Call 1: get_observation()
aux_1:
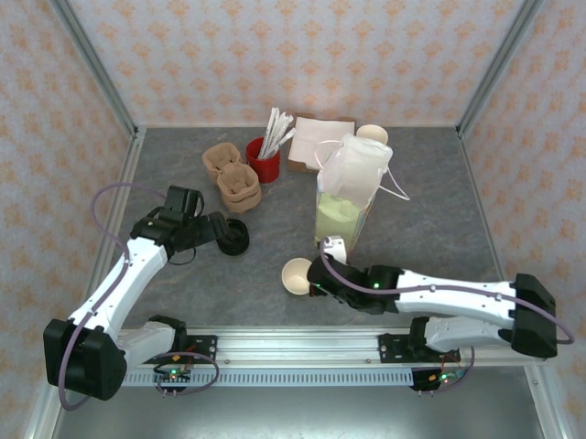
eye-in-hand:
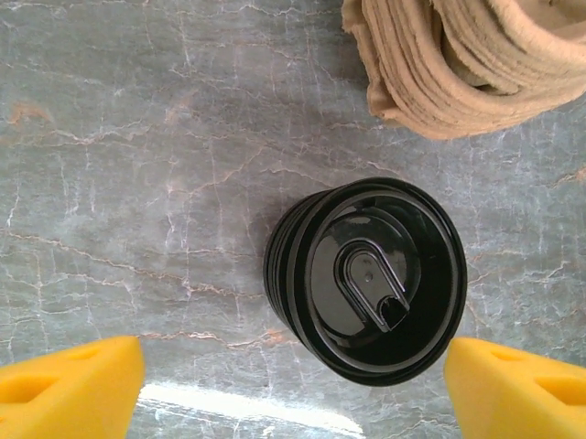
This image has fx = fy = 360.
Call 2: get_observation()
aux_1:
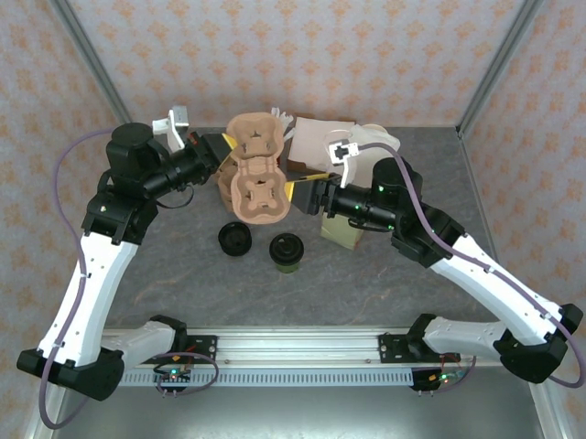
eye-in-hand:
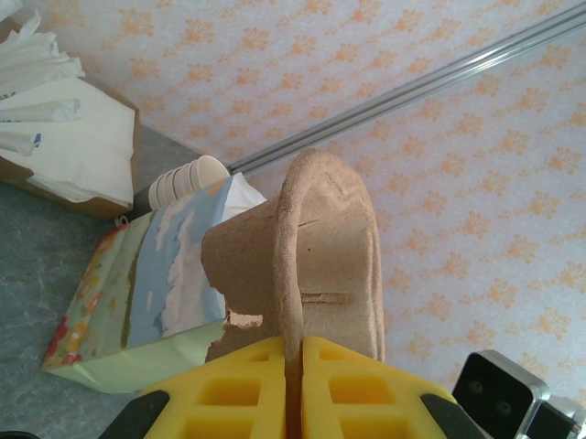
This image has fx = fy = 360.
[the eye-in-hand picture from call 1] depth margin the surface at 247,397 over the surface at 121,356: 0.13 meters
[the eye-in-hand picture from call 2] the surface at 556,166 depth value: 0.70 meters
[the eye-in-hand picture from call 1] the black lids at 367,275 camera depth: 0.19 meters
